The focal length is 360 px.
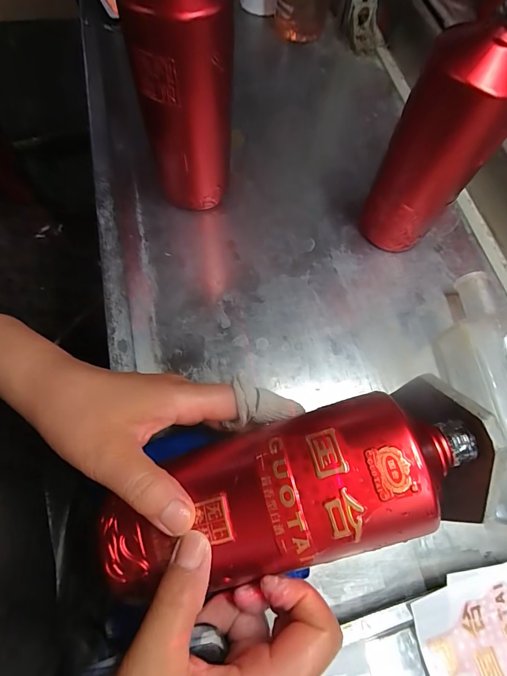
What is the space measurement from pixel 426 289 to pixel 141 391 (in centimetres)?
32.2

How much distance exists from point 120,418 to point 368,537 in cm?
15.0

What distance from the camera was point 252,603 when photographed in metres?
0.194

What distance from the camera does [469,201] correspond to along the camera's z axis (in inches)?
18.99

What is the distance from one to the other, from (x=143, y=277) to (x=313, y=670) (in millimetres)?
330

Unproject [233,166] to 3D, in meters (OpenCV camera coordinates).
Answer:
(-0.024, -0.211, 0.456)

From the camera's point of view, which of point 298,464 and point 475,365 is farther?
point 475,365

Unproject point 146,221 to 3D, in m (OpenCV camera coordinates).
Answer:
(-0.117, -0.126, 0.406)

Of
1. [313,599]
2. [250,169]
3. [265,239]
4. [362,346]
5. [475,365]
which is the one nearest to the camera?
[313,599]

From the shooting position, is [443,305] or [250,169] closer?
[443,305]

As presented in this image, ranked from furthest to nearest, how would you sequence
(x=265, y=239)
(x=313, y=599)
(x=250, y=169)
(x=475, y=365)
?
1. (x=250, y=169)
2. (x=265, y=239)
3. (x=475, y=365)
4. (x=313, y=599)

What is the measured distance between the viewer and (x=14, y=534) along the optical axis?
239 mm

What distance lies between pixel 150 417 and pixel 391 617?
0.737 ft

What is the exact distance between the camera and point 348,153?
474 mm

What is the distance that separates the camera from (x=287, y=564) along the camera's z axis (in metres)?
0.189

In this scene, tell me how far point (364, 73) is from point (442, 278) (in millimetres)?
375

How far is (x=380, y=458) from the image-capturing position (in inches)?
7.06

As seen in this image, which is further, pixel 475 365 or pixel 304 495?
pixel 475 365

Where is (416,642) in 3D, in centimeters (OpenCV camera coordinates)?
(12.0, 22.4, 25.7)

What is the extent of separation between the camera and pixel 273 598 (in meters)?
0.183

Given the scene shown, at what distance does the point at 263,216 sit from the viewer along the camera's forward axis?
0.420m

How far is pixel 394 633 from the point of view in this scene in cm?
25.8

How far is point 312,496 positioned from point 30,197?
3.172ft
